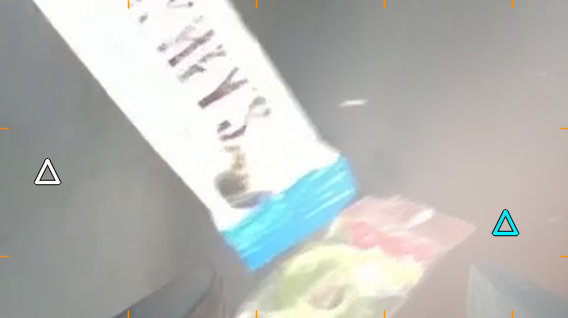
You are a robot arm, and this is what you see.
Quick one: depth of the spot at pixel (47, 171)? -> 12.8 centimeters
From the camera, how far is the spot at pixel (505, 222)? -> 13.6 centimeters
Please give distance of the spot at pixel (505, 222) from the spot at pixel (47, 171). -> 11.0 centimeters
